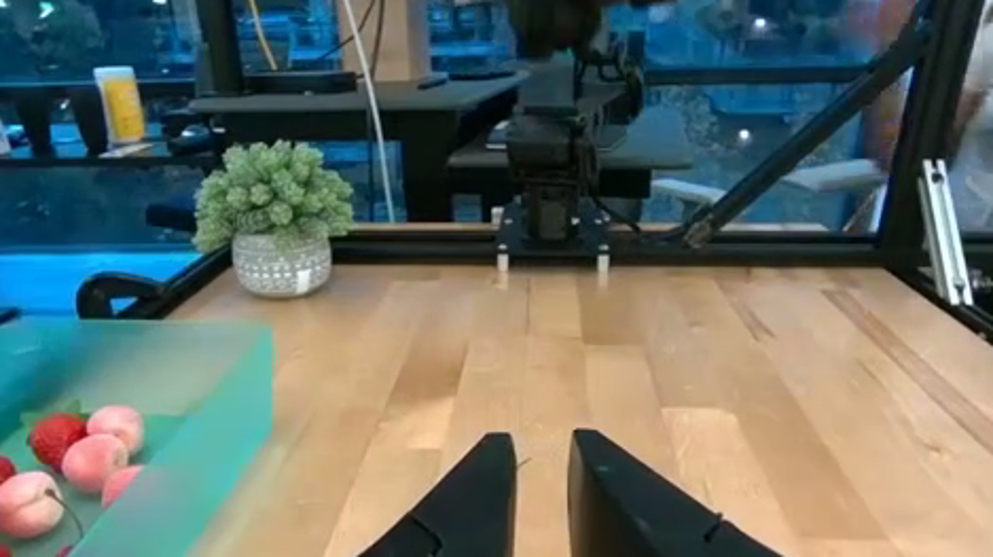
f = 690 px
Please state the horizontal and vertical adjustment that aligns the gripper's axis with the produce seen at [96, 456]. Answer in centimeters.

left: 22.7 centimeters; down: 13.5 centimeters

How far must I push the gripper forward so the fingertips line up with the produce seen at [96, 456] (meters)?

around 0.242 meters

